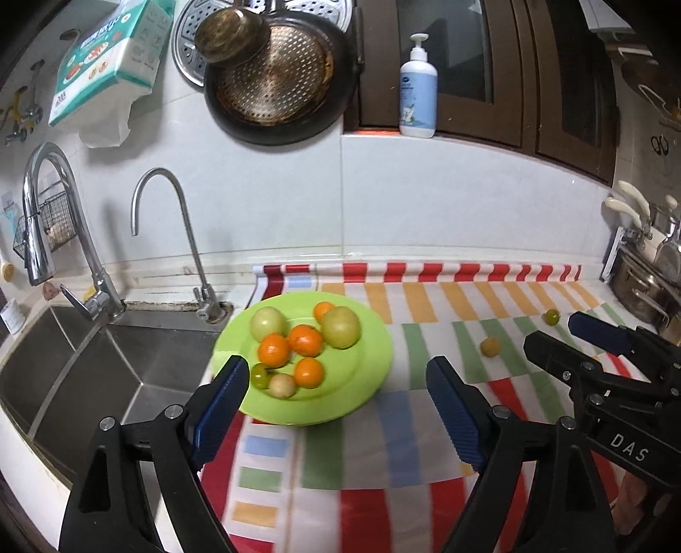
Operator: Can you tell how far the soap bottle @ (418, 92) is from the camera? Answer in a sentence.
Robot: The distance between the camera and the soap bottle @ (418, 92) comes out to 30.2 centimetres.
Operator: Please report the distance between the lens and the dark pan @ (272, 80). Use a full sentence.
Robot: Relative to the camera, the dark pan @ (272, 80) sits at a depth of 25.6 centimetres.
Operator: What's the distance to the spot at pixel (379, 194) from the camera position? Use a full sentence.
Robot: Along the camera's viewing axis, the spot at pixel (379, 194) is 39.6 centimetres out.
Operator: Which has the larger distance to the camera, the small green tomato @ (551, 316) or the small tan fruit @ (281, 386)? Use a full sentence.
Robot: Checking the small green tomato @ (551, 316) against the small tan fruit @ (281, 386), the farther from the camera turns out to be the small green tomato.
Operator: How big is the depth gap between the spot at pixel (352, 251) and the spot at pixel (258, 70)? Use a full sentence.
Robot: Behind the spot at pixel (258, 70), at a greater camera distance, sits the spot at pixel (352, 251), by 20.8 centimetres.
Operator: What's the distance to the lime-green plate @ (369, 360) from the camera position? Use a full sentence.
Robot: In camera coordinates, the lime-green plate @ (369, 360) has a depth of 29.4 centimetres.
Operator: How far away does the spot at pixel (301, 464) sit from the point where this was shot? Use a full sentence.
Robot: The range from the camera to the spot at pixel (301, 464) is 20.1 centimetres.
Operator: How far from the camera would you say the small yellow fruit @ (490, 347) is? Use a full sentence.
Robot: The small yellow fruit @ (490, 347) lies at roughly 29.2 centimetres from the camera.
